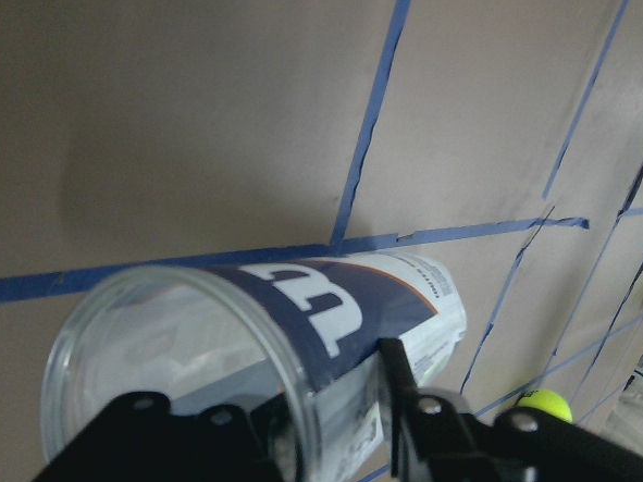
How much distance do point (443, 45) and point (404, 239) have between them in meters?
0.114

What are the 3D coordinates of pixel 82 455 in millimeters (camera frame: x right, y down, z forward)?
(-44, 39, 92)

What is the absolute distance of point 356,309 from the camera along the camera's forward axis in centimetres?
15.7

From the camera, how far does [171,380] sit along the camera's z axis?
17.5 centimetres

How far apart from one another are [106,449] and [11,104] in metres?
0.111

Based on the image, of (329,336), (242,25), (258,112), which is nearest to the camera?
(329,336)

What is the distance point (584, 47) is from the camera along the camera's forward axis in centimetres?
36.4

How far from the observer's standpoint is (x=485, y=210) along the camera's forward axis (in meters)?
0.366

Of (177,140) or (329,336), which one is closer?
(329,336)

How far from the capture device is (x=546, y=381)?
2.089 ft

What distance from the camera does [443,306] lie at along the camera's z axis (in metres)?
0.202

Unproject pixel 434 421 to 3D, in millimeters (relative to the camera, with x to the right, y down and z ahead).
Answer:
(23, 37, 103)

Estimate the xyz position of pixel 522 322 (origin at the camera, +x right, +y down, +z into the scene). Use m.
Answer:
(0.202, 0.082, 0.505)

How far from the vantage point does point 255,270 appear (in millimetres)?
153

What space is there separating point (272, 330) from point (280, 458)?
30 millimetres

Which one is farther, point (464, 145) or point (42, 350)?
point (464, 145)

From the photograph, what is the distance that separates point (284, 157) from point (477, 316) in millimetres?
270

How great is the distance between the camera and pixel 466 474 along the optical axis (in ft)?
0.275

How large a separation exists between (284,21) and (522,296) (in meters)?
0.373

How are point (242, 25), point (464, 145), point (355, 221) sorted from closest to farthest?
point (242, 25), point (355, 221), point (464, 145)

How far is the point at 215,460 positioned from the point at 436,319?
122mm

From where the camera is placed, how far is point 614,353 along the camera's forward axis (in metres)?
0.822

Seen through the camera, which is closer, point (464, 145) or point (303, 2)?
point (303, 2)
